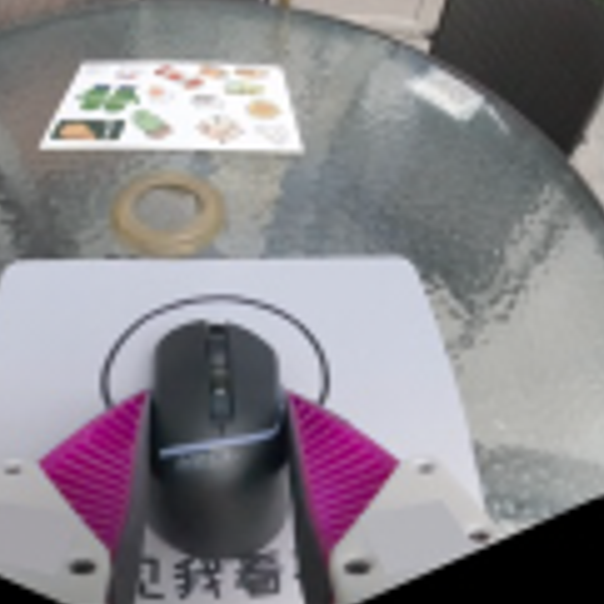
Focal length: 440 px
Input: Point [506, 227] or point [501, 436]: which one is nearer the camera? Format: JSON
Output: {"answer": "point [501, 436]"}
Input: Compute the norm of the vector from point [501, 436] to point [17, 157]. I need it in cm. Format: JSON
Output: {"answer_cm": 39.9}
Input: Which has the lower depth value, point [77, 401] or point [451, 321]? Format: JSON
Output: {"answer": "point [77, 401]"}
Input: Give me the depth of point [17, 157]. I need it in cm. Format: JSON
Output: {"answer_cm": 27.9}
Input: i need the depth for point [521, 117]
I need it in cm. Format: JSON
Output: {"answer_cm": 46.6}
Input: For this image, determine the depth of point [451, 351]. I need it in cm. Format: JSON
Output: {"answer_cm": 25.9}
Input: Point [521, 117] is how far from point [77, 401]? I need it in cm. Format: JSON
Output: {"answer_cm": 55.2}
